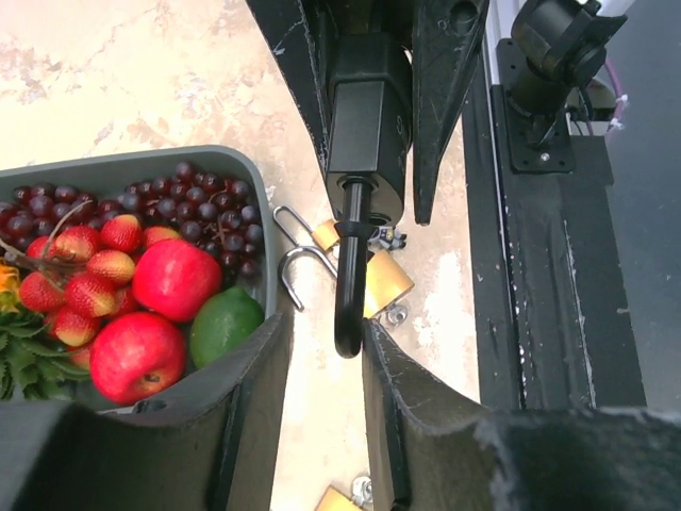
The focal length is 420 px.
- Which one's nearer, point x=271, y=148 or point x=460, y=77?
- Point x=460, y=77.
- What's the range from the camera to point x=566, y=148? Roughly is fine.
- 47 cm.
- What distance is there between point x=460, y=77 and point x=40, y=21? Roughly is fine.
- 71 cm.
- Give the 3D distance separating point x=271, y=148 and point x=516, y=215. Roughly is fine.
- 29 cm.
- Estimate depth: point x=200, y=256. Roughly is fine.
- 38 cm.
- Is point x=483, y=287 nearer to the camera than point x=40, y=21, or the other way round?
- Point x=483, y=287.
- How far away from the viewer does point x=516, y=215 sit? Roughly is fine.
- 45 cm.
